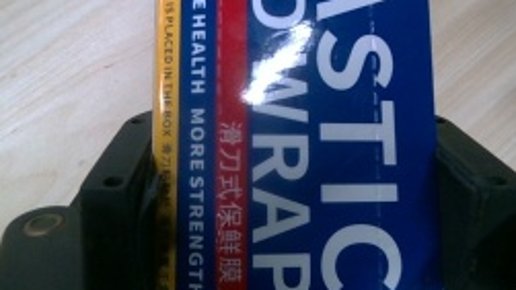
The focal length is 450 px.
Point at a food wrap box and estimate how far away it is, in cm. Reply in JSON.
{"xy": [297, 216], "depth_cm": 8.2}
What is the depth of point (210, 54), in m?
0.09
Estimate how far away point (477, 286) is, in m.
0.08
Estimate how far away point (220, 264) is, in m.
0.08
